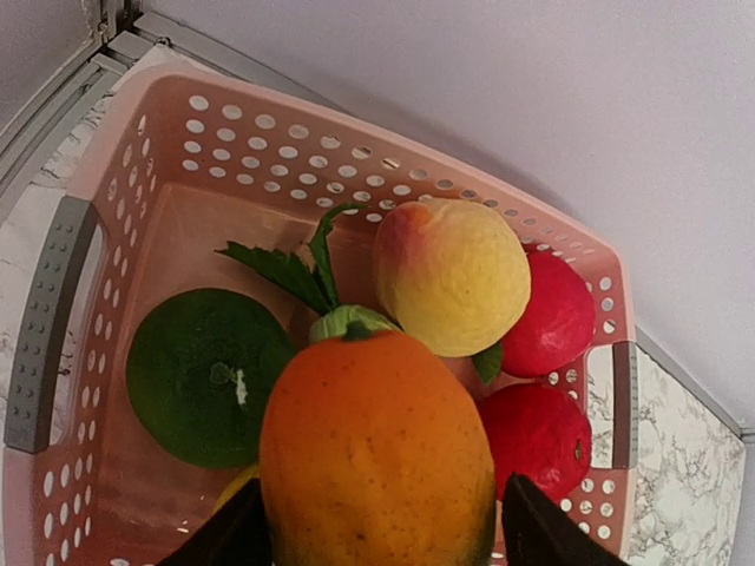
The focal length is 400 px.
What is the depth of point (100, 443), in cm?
14.3
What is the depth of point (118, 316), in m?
0.156
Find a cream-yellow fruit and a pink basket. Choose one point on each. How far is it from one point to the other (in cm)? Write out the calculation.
Cream-yellow fruit: pixel (450, 260), depth ≈ 16.1 cm
Pink basket: pixel (201, 159), depth ≈ 17.5 cm
Offset across the image ≈ 12.8 cm
Depth offset = 17.5 − 16.1 = 1.4 cm
Straight-line distance = √(offset across the image² + depth offset²) = √(12.8² + 1.4²) = 12.9 cm
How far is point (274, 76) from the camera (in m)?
0.258
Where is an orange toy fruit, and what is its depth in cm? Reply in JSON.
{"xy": [379, 476], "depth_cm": 7.1}
